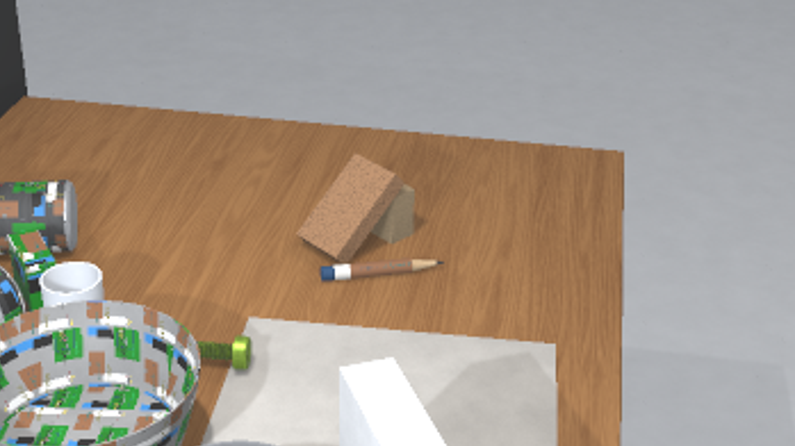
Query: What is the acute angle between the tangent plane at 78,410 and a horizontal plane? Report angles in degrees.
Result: 0°
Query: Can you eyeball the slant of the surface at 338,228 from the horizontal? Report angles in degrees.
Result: 40°
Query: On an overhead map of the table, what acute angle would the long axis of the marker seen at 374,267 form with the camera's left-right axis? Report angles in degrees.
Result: 13°
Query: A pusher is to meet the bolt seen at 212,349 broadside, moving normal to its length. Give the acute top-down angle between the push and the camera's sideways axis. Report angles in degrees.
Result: 86°
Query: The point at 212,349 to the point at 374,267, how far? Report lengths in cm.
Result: 21 centimeters
